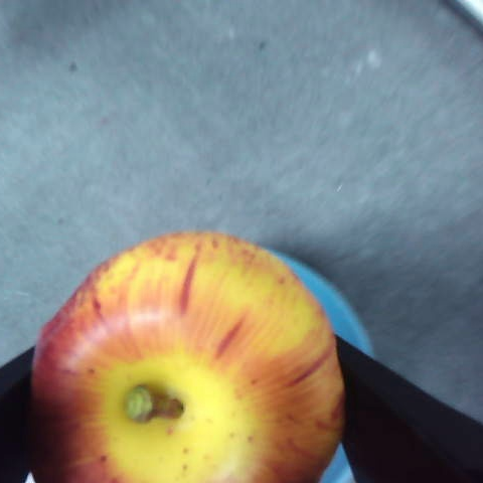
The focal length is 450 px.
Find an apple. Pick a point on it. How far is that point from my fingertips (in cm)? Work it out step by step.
Where the fingertips would meet: at (192, 349), depth ≈ 12.3 cm
Apple: at (187, 362), depth ≈ 8.5 cm
Forward = object depth − fingertip depth = 8.5 − 12.3 = -3.8 cm
Right of the fingertips ≈ -0.1 cm
Down from the fingertips ≈ -0.7 cm
Total distance = √(forward² + right² + down²) = √((-3.8)² + (-0.1)² + (-0.7)²) = 3.9 cm
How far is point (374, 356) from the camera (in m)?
0.252
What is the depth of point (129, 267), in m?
0.092
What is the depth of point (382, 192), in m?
0.267
